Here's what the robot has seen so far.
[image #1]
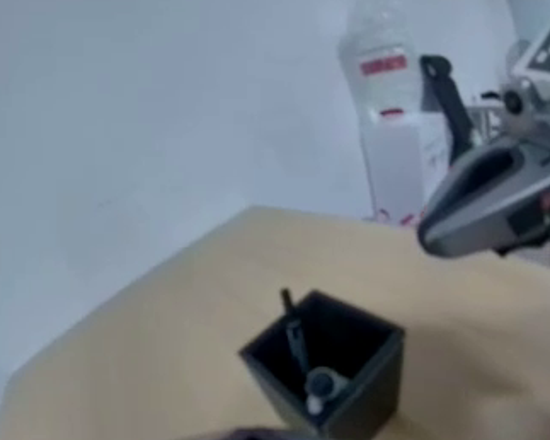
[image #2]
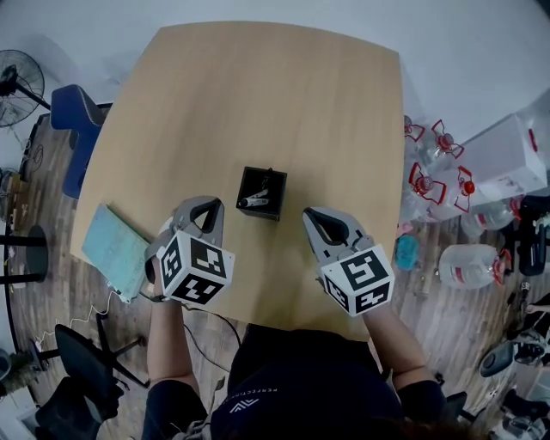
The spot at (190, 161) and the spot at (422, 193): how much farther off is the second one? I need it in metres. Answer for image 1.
The depth offset of the spot at (422, 193) relative to the spot at (190, 161) is 0.296 m.
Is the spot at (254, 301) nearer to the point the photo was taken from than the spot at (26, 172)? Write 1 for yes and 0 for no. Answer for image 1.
1
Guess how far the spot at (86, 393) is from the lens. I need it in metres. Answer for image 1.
Measured from the camera, the spot at (86, 393) is 0.314 m away.
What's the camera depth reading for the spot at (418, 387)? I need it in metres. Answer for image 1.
Looking through the camera, the spot at (418, 387) is about 0.205 m away.
